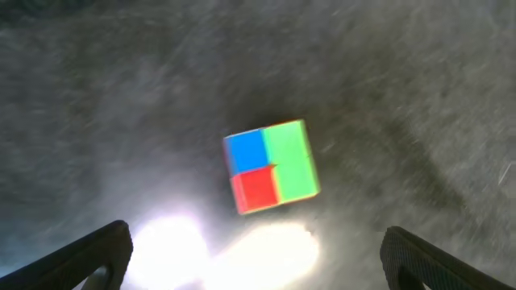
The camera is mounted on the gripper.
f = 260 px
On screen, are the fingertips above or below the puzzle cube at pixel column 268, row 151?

below

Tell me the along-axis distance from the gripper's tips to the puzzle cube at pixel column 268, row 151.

0.086 metres

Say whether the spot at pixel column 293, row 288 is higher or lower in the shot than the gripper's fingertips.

lower

